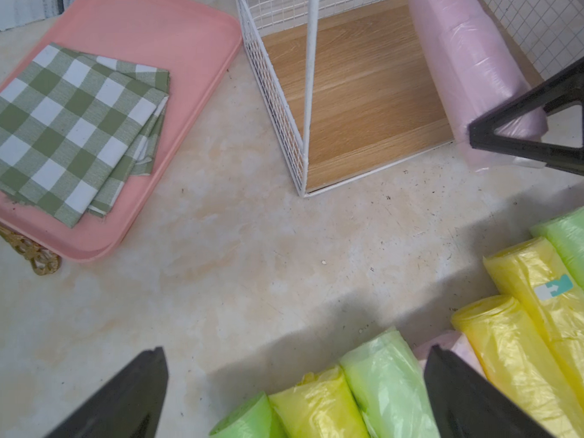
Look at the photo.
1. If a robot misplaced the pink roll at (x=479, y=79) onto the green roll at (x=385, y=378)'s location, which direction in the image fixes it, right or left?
right
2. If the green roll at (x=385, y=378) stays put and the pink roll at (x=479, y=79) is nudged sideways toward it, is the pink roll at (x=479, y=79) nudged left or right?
left
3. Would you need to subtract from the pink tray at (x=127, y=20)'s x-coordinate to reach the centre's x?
no
